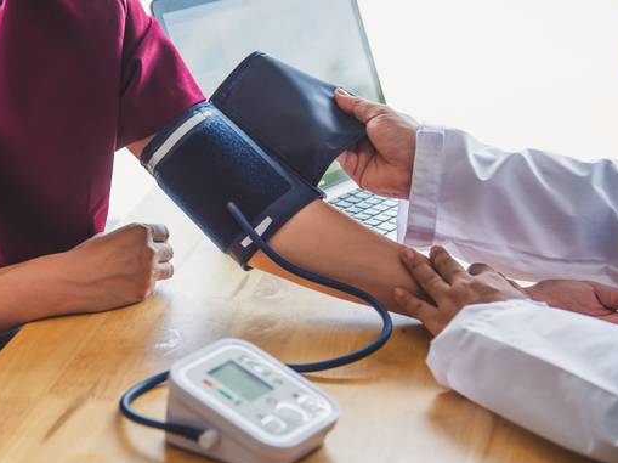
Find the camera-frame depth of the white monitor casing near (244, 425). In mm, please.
989mm.
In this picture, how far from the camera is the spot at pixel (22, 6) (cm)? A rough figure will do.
129cm.
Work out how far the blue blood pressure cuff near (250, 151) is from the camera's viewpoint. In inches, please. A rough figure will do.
50in.
